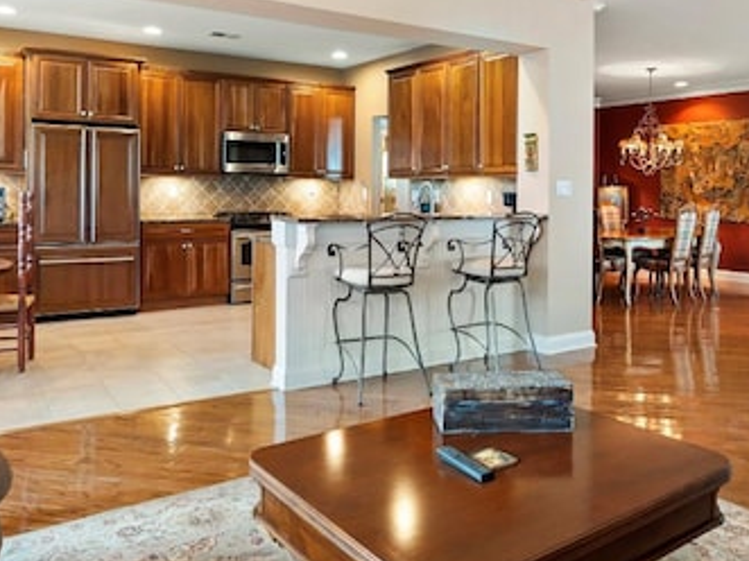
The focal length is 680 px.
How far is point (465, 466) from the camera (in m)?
1.768
